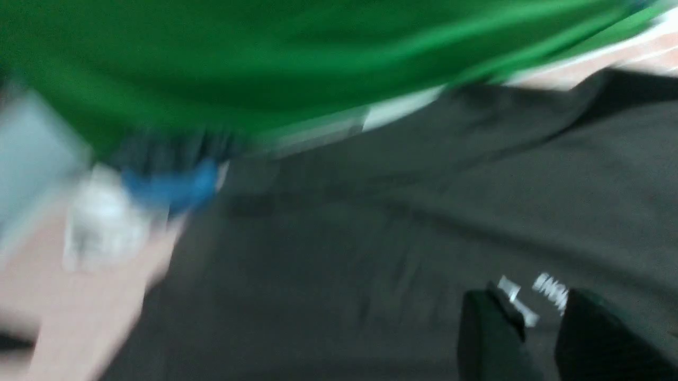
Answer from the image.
Which is further into the scene, pixel (503, 119) or pixel (323, 288)?
pixel (503, 119)
Which is further into the scene, pixel (260, 286) or pixel (542, 323)?
pixel (260, 286)
Which is further into the scene, pixel (419, 238) or pixel (341, 197)?
pixel (341, 197)
Estimate the camera's range to pixel (410, 260). In m, please. Digits only.
0.45
Pixel (503, 119) to pixel (419, 238), how far (m)? Digits only.
0.18
